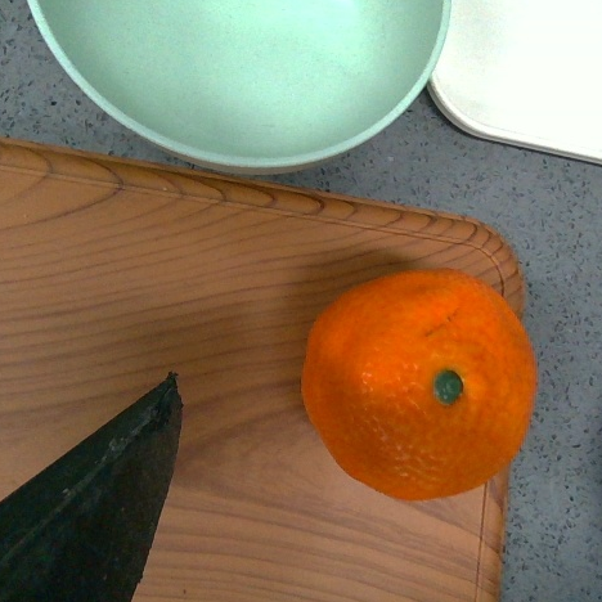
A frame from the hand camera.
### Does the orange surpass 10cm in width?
No.

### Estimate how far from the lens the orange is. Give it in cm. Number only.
13.5

